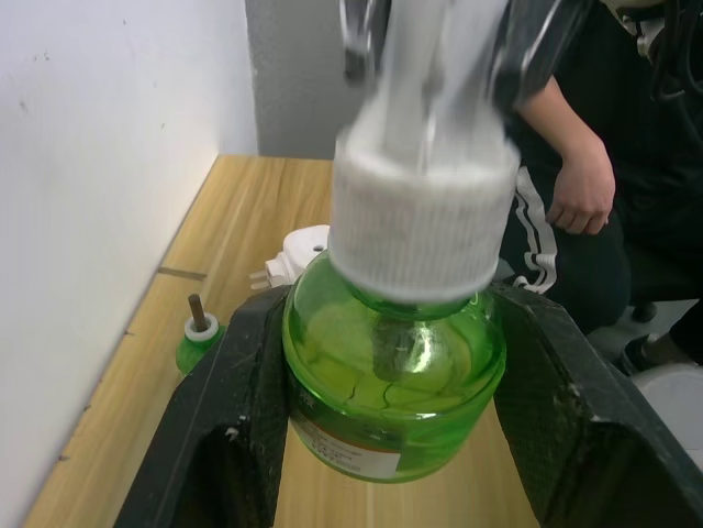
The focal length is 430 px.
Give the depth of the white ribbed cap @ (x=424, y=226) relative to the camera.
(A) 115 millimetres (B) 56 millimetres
(B)
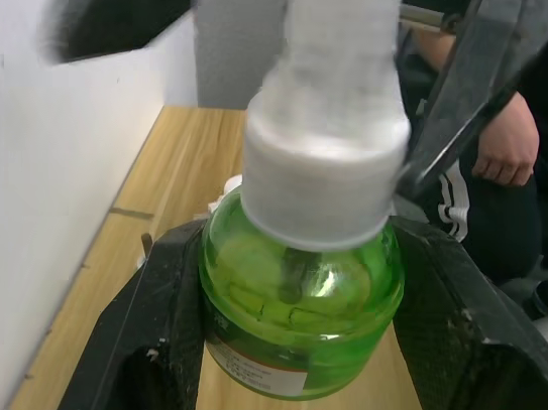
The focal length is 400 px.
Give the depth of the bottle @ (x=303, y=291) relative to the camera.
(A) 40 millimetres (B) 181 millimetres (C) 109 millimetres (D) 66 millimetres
(D)
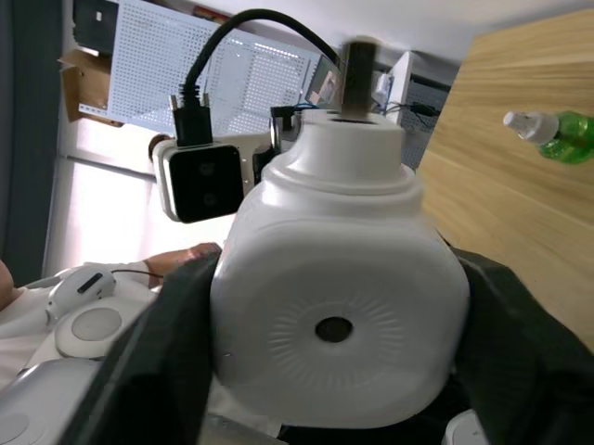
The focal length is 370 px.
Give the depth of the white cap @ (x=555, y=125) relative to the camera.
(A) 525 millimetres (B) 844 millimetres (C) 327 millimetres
(C)
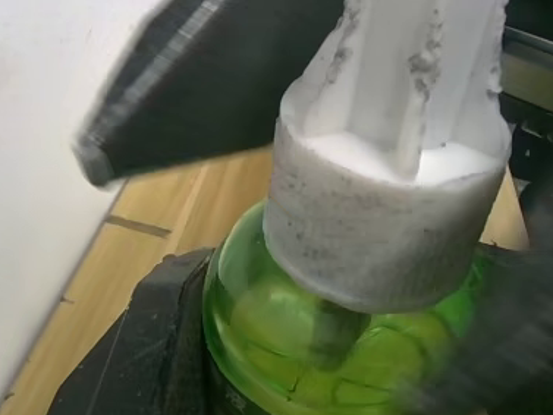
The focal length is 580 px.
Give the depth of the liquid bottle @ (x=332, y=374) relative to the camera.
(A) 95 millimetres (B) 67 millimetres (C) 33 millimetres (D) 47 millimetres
(B)
